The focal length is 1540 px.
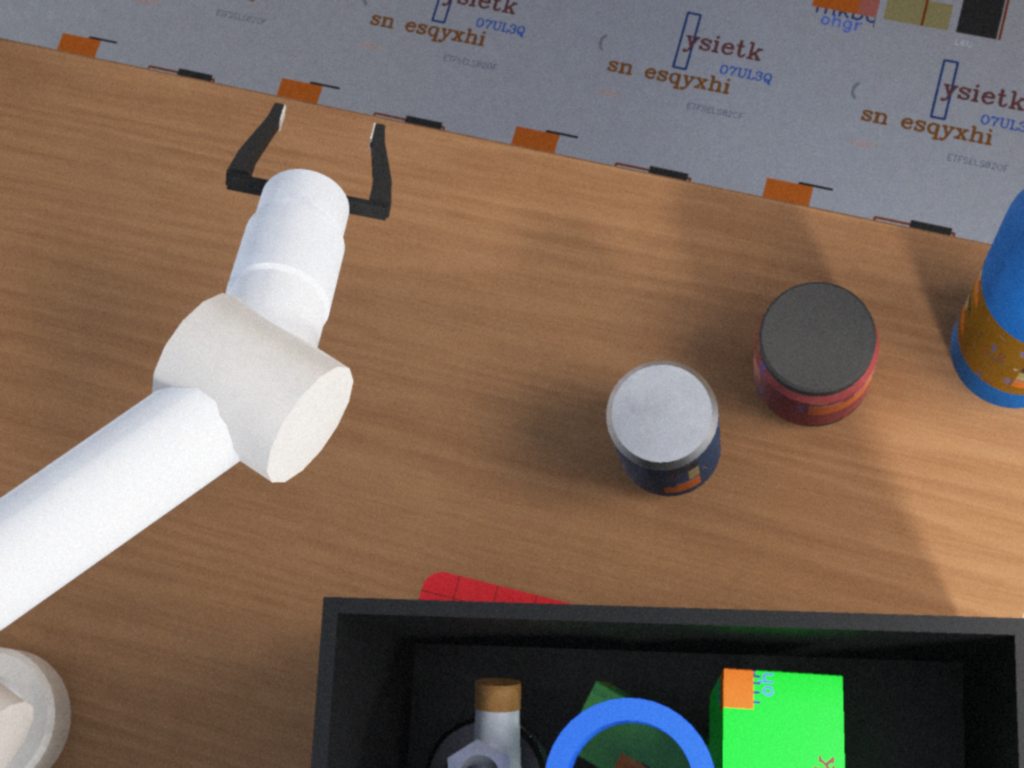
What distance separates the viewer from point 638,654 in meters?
1.082

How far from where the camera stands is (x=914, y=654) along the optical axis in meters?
1.000

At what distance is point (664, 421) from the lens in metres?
1.012

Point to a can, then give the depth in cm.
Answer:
(665,427), 101.0 cm

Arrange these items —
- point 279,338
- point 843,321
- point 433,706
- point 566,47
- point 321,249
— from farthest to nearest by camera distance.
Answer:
point 566,47, point 433,706, point 843,321, point 321,249, point 279,338

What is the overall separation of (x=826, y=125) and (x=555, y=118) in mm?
374

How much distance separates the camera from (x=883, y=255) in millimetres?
1130

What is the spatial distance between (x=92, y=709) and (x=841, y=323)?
609 millimetres

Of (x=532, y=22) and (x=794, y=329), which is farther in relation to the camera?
(x=532, y=22)

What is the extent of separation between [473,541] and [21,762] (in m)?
0.358

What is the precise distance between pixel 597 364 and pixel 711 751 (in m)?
0.309

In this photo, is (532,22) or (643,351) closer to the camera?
(643,351)

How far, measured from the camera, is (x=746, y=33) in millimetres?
2151

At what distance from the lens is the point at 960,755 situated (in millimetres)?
1034

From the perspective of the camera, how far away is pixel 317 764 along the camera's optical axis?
879 mm

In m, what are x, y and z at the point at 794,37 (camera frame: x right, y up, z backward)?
(0.393, 0.482, -2.138)

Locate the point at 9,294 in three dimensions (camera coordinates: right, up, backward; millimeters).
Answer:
(-401, 72, -1228)

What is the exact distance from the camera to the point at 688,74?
7.049 ft
